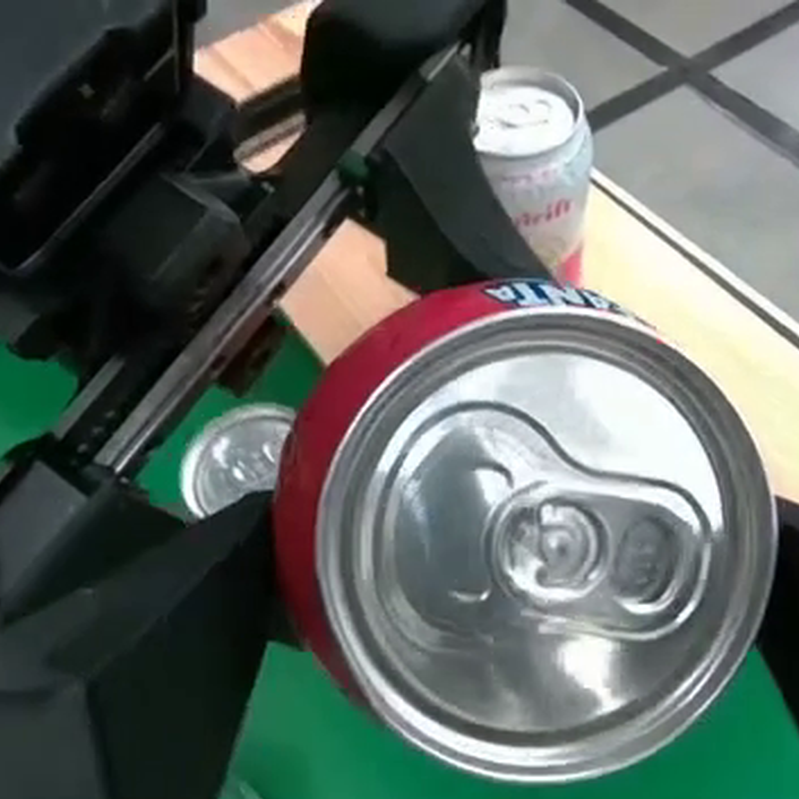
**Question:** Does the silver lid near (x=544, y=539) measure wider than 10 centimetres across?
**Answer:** No

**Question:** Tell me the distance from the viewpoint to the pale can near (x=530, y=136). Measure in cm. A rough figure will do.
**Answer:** 30 centimetres

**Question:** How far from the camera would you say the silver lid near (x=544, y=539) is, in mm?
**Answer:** 82 millimetres

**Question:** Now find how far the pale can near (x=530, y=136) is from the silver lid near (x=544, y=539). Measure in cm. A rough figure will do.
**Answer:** 25 centimetres

